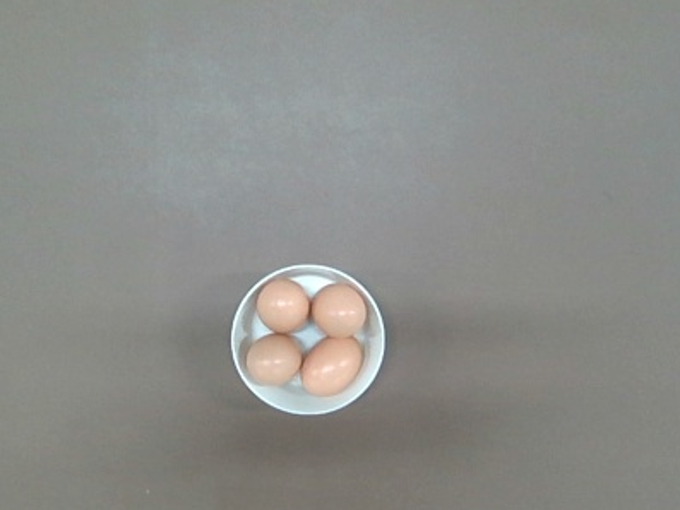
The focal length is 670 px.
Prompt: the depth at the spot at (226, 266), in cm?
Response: about 54.9 centimeters

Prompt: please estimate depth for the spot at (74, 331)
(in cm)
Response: about 54.7 centimeters

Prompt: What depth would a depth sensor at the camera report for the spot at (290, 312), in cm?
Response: about 49.8 centimeters

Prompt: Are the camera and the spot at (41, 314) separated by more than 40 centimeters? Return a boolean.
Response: true

